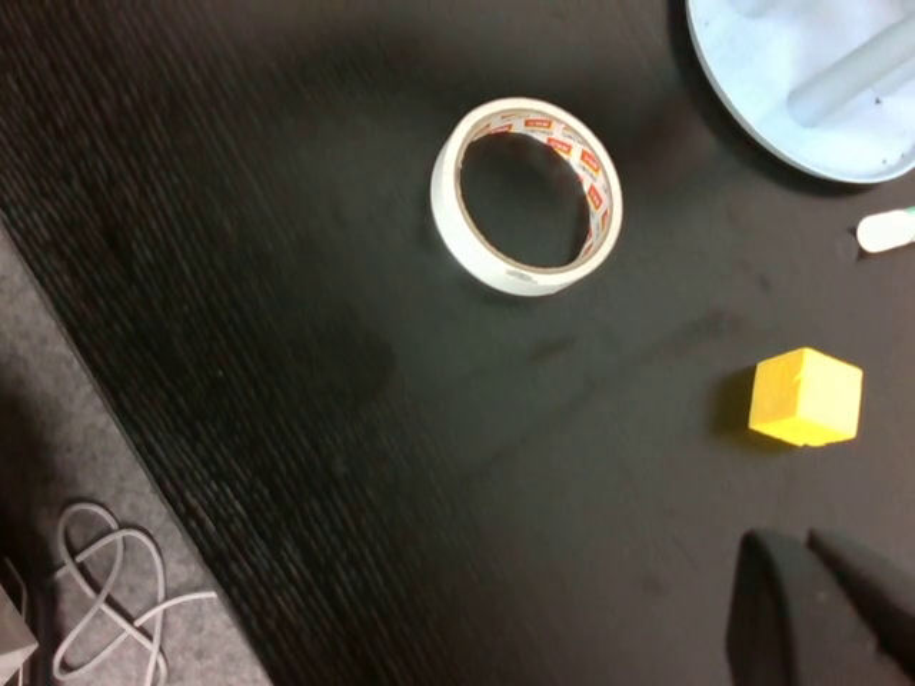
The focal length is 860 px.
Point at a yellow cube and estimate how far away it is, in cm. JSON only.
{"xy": [805, 396], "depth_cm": 41.4}
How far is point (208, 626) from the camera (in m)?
1.070
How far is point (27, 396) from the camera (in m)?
1.061
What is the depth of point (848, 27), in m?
0.528
